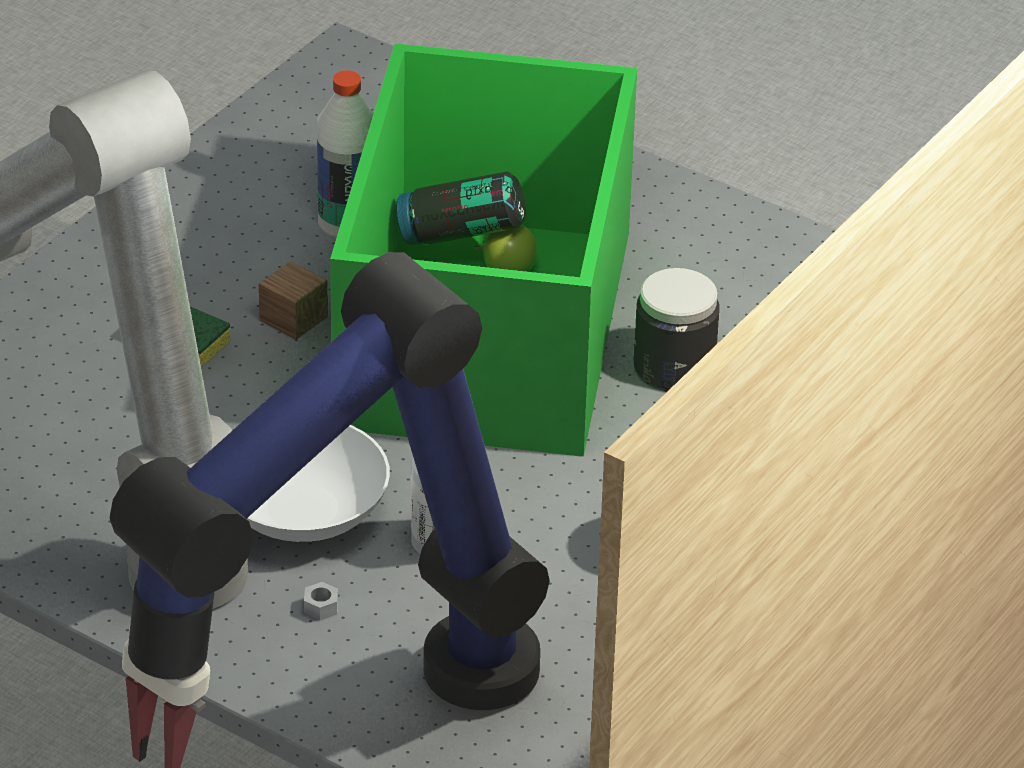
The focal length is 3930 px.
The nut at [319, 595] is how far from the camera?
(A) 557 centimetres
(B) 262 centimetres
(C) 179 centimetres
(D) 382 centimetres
(D) 382 centimetres
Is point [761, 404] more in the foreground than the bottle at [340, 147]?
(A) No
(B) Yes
(B) Yes
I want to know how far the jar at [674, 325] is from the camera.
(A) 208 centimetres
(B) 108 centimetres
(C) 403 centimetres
(C) 403 centimetres
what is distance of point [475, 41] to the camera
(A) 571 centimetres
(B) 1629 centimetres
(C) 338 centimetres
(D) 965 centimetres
(A) 571 centimetres
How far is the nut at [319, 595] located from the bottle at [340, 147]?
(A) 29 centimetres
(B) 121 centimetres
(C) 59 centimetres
(C) 59 centimetres
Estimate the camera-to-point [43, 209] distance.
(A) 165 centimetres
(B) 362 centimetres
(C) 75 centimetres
(B) 362 centimetres
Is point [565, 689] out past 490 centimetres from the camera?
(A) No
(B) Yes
(A) No
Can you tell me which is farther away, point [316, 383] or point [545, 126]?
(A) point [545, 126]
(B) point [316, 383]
(A) point [545, 126]
